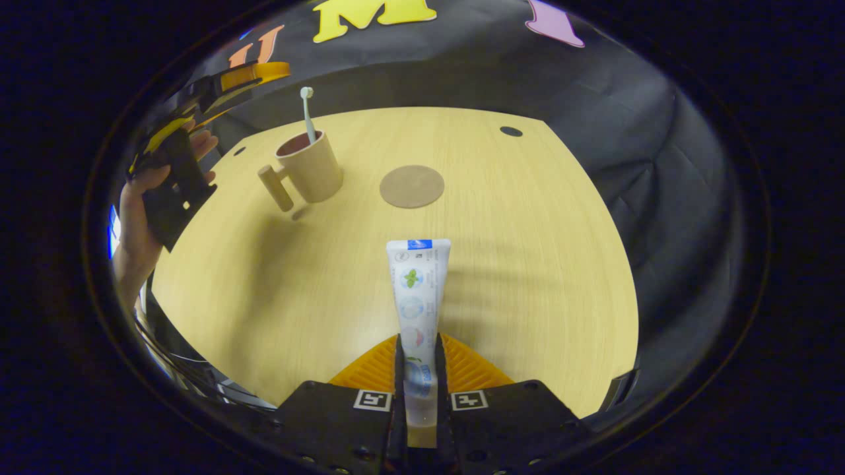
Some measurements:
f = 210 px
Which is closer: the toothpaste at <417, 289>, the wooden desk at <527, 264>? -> Pretty sure it's the toothpaste.
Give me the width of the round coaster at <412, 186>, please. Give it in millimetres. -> Somewhere near 96 millimetres.
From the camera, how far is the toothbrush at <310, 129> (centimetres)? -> I'd estimate 22.9 centimetres.
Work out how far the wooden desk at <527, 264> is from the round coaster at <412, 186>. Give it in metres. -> My estimate is 0.201 metres.
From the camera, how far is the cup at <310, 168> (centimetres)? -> It's about 24.2 centimetres away.
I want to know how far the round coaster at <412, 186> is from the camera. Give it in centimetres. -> About 30.3 centimetres from the camera.
